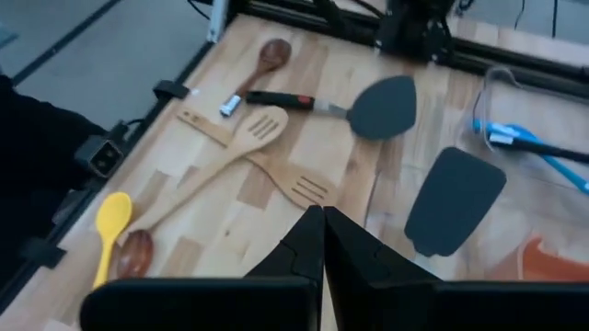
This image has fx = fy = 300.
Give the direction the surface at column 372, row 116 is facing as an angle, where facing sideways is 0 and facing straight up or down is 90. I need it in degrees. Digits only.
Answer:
55
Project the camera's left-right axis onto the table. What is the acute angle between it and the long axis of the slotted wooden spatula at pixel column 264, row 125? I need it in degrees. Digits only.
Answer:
50
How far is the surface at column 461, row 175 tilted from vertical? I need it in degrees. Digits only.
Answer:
52
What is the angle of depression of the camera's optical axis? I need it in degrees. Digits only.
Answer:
59
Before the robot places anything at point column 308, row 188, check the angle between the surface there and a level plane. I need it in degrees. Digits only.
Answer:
1
